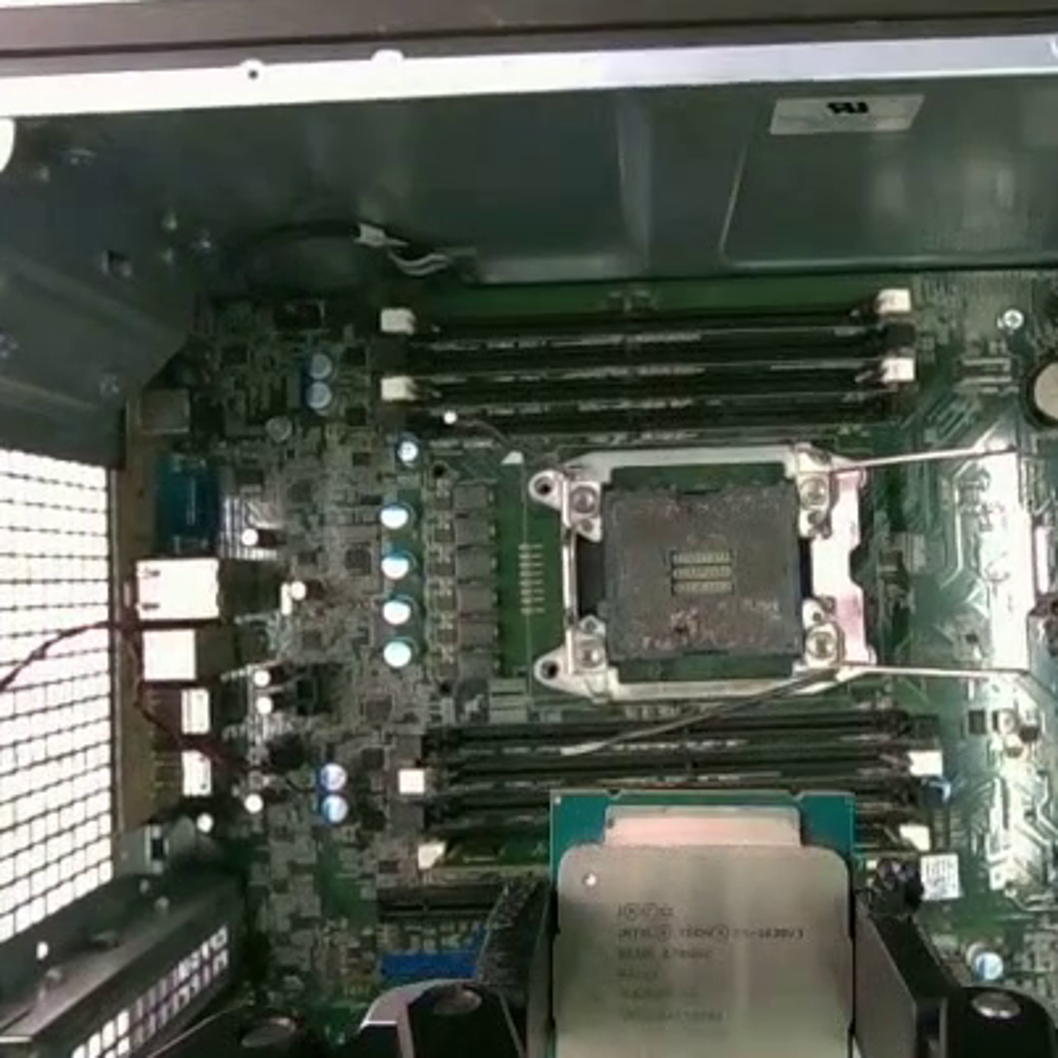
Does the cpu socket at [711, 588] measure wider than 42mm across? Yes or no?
Yes
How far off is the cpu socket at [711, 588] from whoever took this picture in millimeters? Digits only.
318
